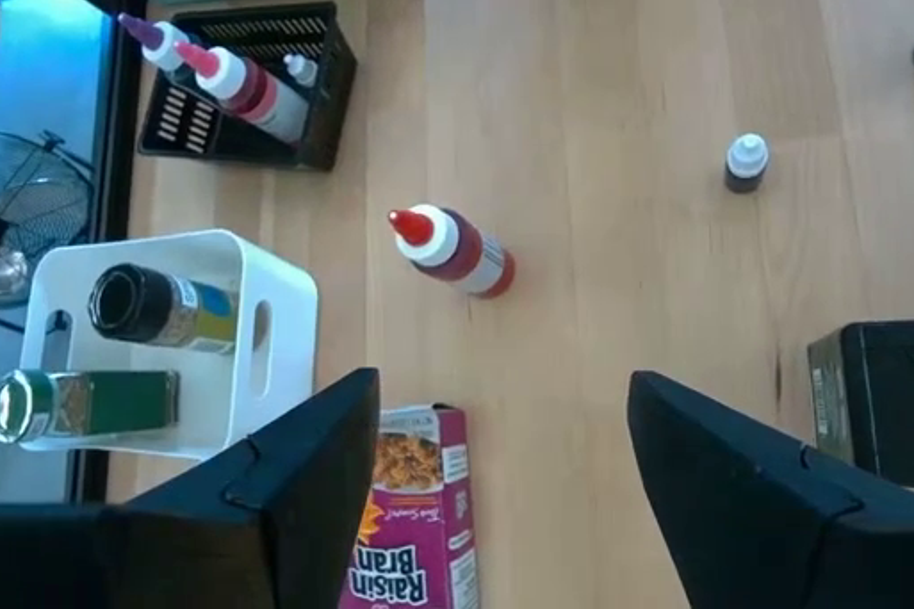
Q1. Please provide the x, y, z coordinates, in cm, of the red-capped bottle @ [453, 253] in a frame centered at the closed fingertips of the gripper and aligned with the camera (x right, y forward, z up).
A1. (-0.8, 16.8, 3.8)

